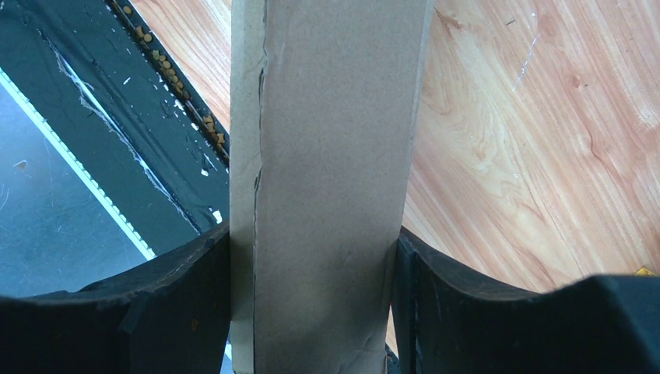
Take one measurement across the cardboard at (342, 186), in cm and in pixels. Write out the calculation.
True span ≈ 6.0 cm
Endpoints: (230, 185), (406, 187)
Span in pixels = √((406 - 230)² + (187 - 185)²) = 176 px
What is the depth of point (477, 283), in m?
0.076
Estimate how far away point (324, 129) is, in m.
0.105
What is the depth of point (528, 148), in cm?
27.9
